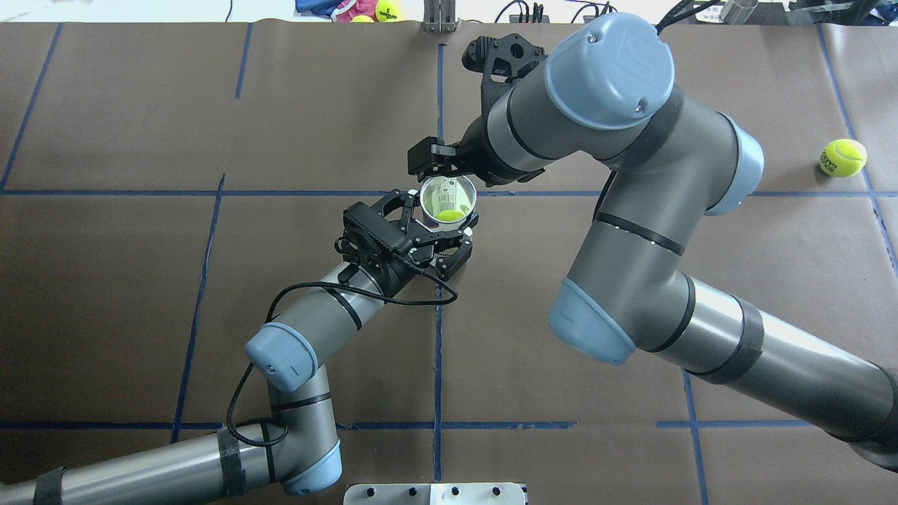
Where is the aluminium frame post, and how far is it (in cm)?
(439, 17), 99.2 cm
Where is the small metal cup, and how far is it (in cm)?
(734, 11), 107.8 cm
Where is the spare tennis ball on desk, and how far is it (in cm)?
(385, 10), 112.2 cm
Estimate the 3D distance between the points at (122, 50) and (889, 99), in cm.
155.2
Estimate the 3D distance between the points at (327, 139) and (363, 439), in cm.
54.4
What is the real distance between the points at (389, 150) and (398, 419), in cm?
48.4
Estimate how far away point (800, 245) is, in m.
0.86
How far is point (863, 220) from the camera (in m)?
0.89
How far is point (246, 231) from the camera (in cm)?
86.5
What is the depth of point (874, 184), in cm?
90.6
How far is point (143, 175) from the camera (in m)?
0.90
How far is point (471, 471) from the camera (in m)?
0.73
